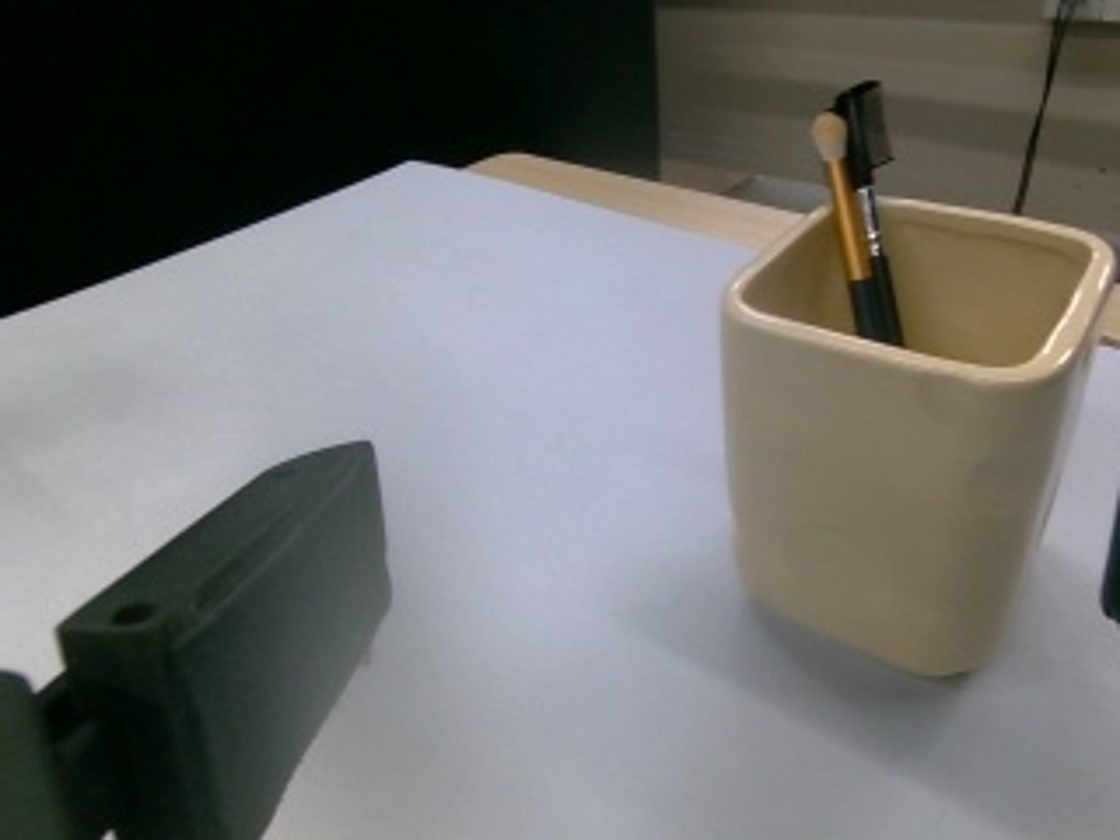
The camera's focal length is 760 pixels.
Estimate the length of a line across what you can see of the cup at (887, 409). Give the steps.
Real size ≈ 12.8 cm
Edge pixels: (797, 619), (972, 211)
Size in pixels = sqrt((972 - 797)^2 + (619 - 211)^2) = 444 px
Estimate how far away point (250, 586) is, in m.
0.064
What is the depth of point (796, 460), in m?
0.189
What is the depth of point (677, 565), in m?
0.264
